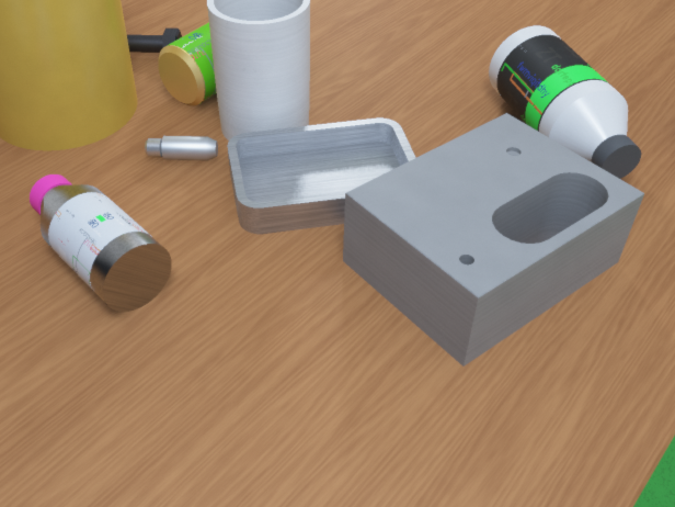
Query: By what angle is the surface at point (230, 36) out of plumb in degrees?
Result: 0
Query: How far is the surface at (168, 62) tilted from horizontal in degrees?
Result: 90
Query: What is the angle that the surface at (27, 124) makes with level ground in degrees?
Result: 89
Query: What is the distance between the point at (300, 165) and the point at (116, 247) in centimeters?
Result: 17.8
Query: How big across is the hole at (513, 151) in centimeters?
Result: 0.9
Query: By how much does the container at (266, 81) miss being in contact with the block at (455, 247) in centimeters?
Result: 12.7
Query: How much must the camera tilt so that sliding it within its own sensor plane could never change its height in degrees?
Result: 47
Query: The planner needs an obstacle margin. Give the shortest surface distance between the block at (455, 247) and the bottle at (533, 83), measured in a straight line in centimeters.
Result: 3.6
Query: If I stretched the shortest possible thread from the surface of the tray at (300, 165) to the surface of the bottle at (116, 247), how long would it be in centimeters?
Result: 6.7
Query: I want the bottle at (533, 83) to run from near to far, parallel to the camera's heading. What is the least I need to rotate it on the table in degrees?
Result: 18
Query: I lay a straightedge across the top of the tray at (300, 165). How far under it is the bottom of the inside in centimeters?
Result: 1.7
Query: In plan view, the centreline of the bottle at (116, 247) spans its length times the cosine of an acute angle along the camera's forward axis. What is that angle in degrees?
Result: 45
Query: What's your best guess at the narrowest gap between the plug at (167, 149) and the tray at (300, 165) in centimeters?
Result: 1.2
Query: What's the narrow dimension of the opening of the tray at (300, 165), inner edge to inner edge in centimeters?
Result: 7.7
